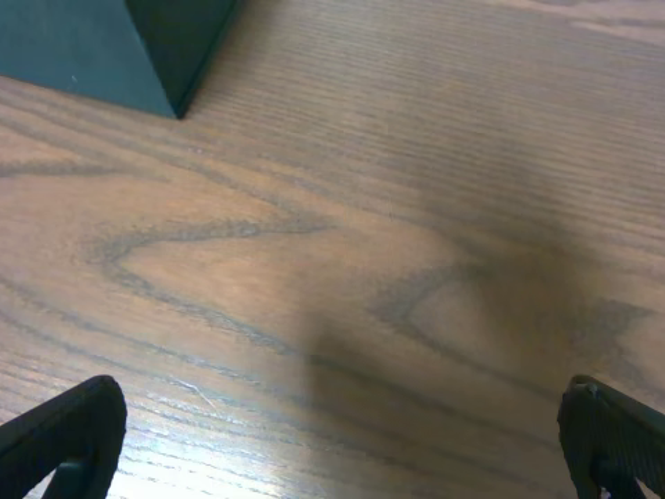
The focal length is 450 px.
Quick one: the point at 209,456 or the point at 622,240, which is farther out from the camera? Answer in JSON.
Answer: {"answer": "point at 622,240"}
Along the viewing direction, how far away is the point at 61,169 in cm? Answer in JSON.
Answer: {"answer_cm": 23.2}
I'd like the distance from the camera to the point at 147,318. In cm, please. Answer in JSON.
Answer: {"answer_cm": 20.5}
